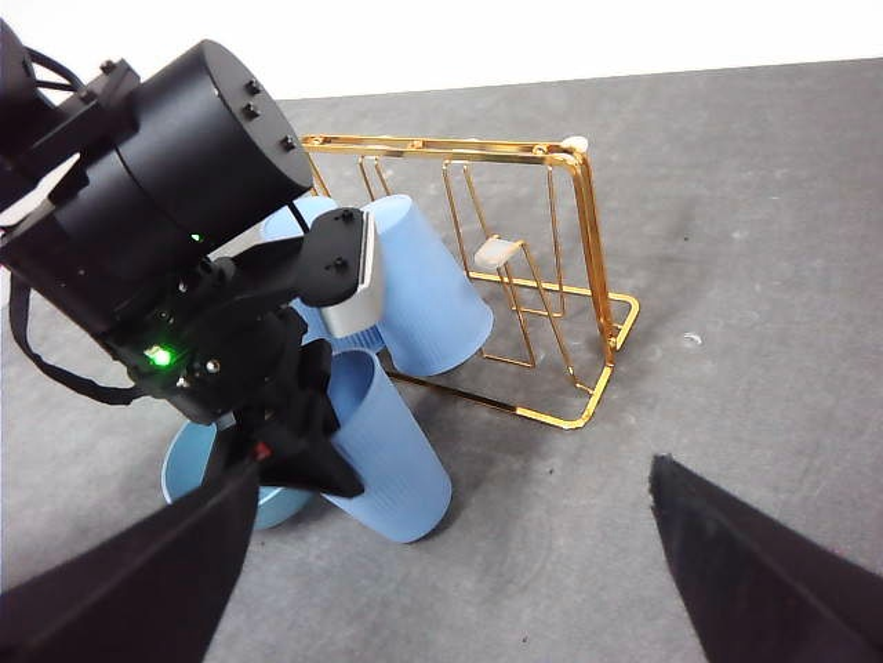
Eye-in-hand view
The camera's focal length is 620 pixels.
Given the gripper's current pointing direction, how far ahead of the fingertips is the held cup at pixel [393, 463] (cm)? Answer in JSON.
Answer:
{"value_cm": 18.9}
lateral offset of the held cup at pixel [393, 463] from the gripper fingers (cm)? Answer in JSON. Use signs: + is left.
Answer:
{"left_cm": 3.3}
